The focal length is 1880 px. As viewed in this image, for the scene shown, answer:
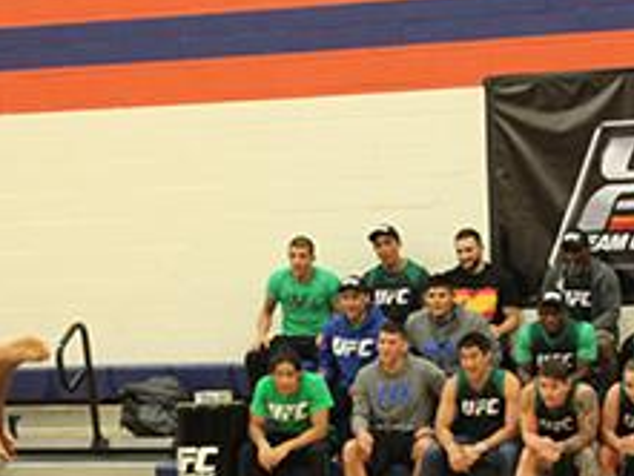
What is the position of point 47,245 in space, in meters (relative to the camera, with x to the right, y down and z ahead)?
(-1.76, 0.05, 12.40)

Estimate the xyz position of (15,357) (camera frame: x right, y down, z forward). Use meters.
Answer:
(-0.91, 0.36, 5.72)

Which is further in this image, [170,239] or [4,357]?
[170,239]

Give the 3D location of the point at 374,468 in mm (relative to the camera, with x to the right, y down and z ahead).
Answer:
(317, 1280, 10392)

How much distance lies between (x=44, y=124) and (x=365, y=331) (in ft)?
9.41

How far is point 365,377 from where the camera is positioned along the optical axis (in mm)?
10354

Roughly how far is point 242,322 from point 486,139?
6.41 feet

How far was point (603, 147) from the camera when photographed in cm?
1134

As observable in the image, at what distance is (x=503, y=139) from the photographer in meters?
11.5

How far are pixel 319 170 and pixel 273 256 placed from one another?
0.62 m

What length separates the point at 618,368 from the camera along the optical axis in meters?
10.4

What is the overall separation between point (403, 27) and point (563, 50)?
102cm

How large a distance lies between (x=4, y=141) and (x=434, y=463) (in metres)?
4.07

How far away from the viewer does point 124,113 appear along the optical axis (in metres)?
12.3

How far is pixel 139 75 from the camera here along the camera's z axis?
40.2 feet

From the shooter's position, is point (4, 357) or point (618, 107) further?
point (618, 107)

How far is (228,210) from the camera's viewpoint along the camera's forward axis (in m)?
12.1

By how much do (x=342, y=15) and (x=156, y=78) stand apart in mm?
1292

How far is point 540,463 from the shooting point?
384 inches

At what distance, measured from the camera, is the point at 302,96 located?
469 inches

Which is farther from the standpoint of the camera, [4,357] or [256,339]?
[256,339]
